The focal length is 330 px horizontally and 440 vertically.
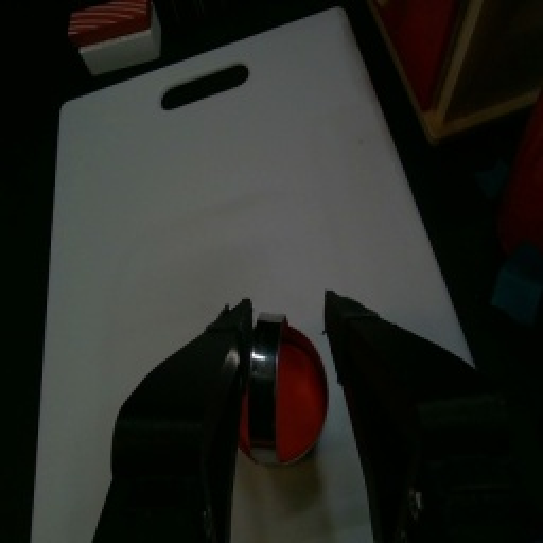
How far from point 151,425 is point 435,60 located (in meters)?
0.225

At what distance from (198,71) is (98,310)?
177 mm

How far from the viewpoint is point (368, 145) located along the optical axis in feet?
0.791

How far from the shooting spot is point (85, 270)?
0.240 metres

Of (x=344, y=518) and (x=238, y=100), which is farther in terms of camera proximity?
(x=238, y=100)

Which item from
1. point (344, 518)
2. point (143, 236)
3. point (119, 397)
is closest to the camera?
point (344, 518)

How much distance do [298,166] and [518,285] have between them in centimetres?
15.0

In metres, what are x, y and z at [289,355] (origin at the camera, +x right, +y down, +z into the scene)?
(0.009, 0.028, 0.152)

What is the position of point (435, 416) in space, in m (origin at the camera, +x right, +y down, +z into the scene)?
(0.036, 0.023, 0.070)

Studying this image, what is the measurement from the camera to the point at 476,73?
20.1 cm

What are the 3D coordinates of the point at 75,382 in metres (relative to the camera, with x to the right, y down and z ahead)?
(-0.125, 0.053, 0.212)

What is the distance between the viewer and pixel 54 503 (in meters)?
0.189

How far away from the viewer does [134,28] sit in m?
0.302

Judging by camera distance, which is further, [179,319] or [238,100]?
[238,100]

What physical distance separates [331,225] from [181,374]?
0.519 ft

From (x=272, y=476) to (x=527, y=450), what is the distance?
0.131 meters

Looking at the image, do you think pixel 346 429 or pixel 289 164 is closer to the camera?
pixel 346 429

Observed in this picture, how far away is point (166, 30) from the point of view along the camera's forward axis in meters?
0.326

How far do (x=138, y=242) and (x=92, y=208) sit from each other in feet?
0.168

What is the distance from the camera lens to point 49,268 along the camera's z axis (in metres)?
0.245

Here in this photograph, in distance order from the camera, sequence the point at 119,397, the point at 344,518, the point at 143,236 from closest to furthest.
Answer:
the point at 344,518
the point at 119,397
the point at 143,236

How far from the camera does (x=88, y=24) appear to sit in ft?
0.993

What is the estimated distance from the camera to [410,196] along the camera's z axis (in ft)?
0.730
